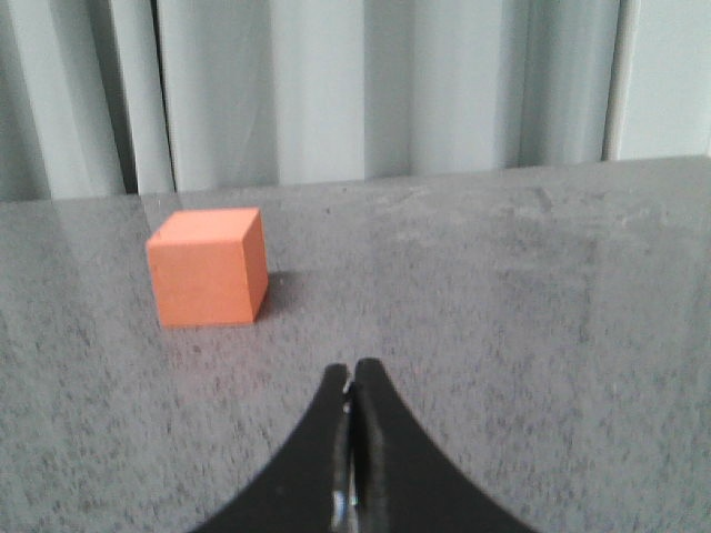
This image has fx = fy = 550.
Quick one: is the orange cube under 10 cm wide? (yes/no)
=> yes
Tell me how far into the scene the orange cube sits, measured from the camera. [cm] Number only.
=> 34.2
